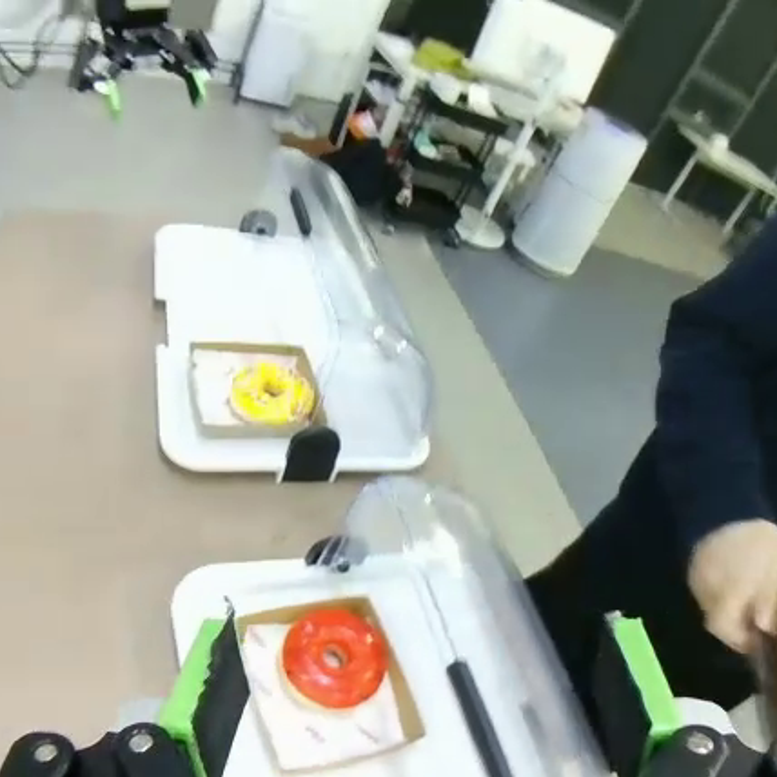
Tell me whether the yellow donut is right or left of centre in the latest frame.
left
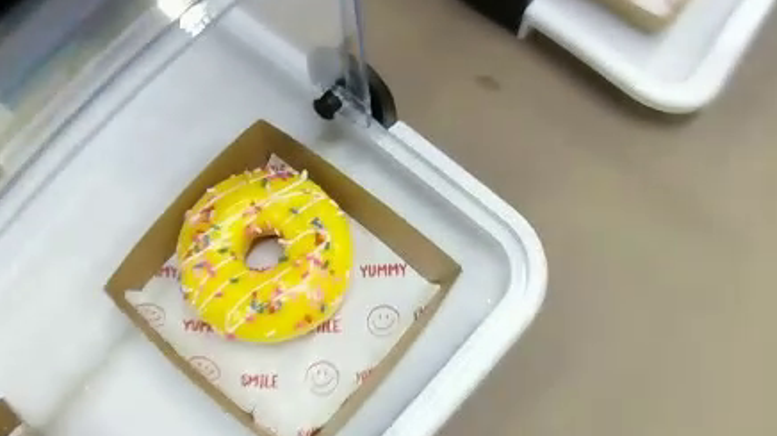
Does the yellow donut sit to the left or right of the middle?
left
